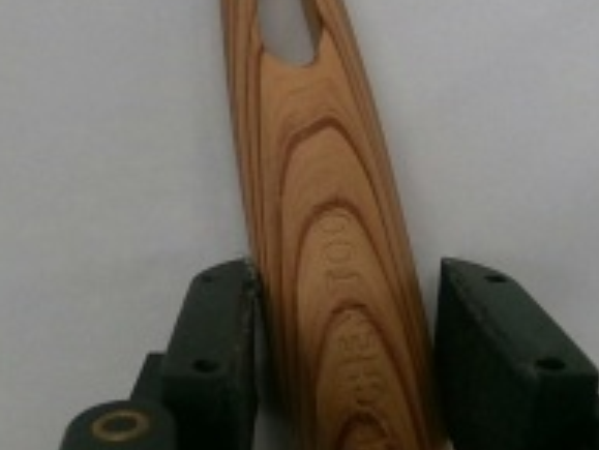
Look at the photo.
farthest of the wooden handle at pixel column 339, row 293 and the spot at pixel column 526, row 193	spot at pixel column 526, row 193
